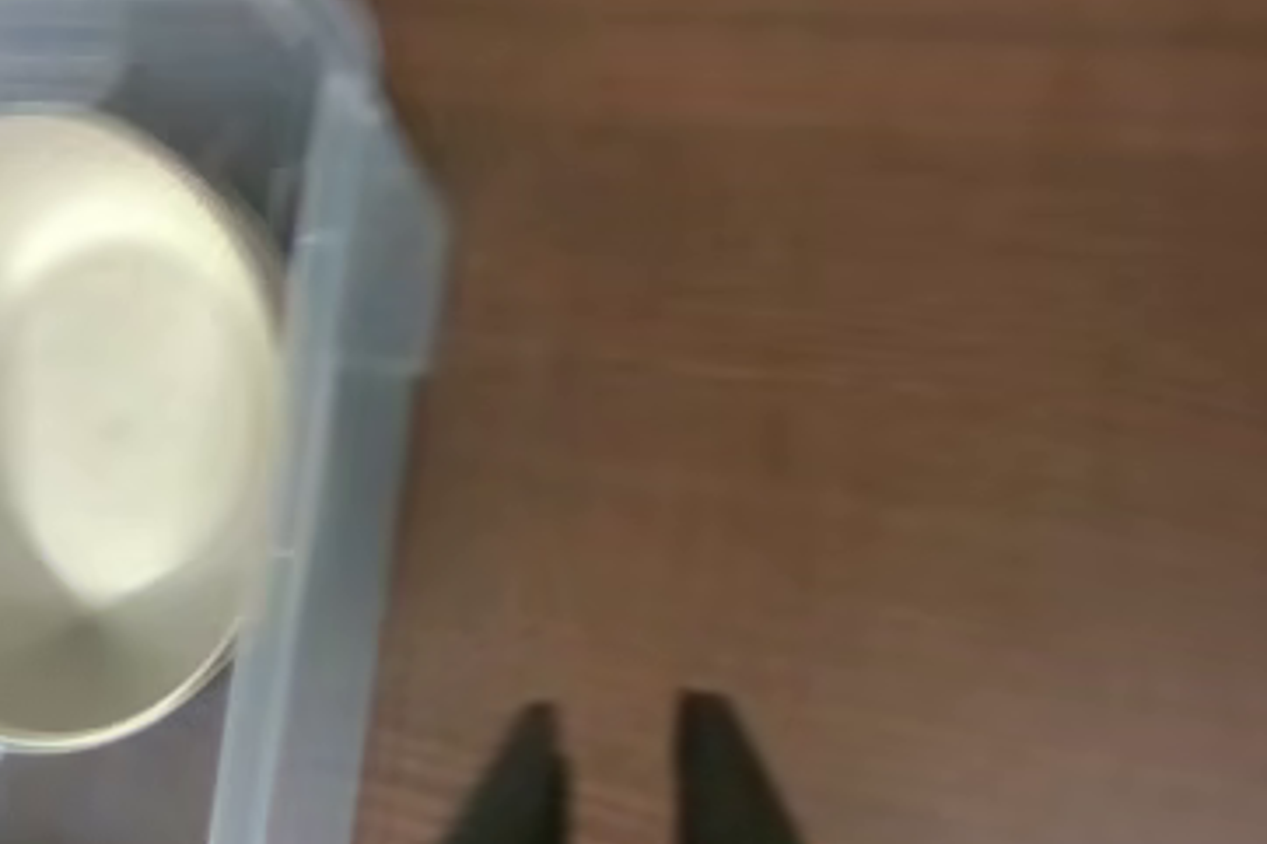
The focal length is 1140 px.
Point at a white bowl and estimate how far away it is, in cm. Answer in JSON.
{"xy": [36, 386], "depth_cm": 43.1}
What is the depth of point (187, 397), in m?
0.41
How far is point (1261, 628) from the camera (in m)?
0.36
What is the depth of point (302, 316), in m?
0.30
